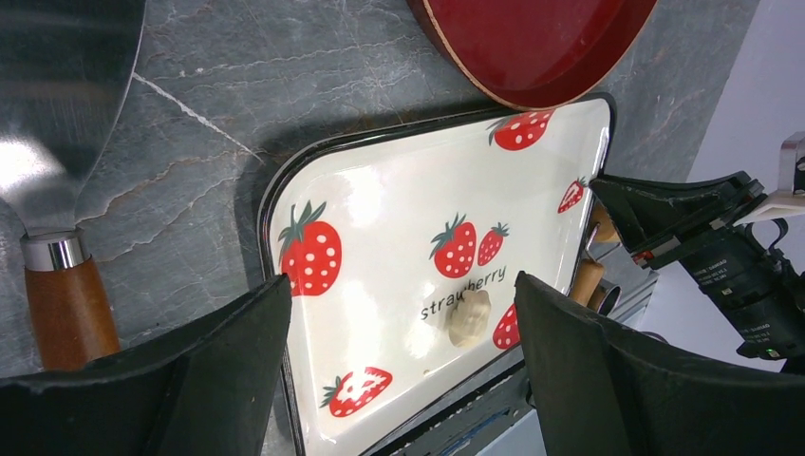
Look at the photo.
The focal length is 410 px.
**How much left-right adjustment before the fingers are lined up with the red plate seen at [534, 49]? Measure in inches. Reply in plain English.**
Lining my fingers up with the red plate seen at [534, 49] takes a sideways move of 3.7 inches right.

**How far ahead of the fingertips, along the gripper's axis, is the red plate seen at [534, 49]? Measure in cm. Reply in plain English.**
In the pointing direction, the distance still to close between the jaws and the red plate seen at [534, 49] is 21.0 centimeters.

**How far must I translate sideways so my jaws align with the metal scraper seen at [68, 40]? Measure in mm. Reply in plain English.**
The left-right offset of the metal scraper seen at [68, 40] with respect to the end effector is 116 millimeters left.

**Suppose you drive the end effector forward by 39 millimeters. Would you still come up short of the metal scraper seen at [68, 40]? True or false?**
true

